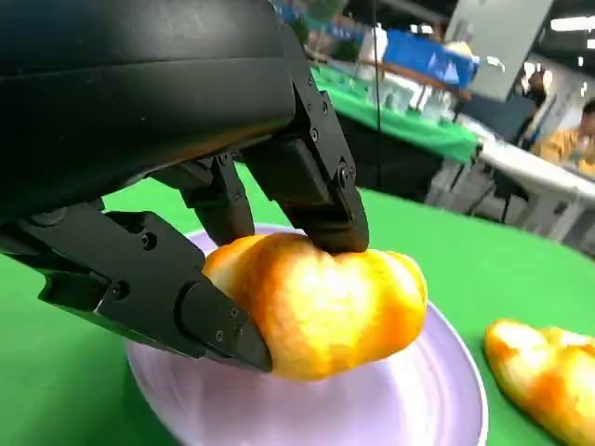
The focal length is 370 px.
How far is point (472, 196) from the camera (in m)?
2.978
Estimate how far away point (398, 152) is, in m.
0.874
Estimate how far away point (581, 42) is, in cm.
430.0
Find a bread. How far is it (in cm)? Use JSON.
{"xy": [325, 301], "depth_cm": 12.9}
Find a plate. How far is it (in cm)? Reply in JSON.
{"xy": [437, 400], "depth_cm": 19.9}
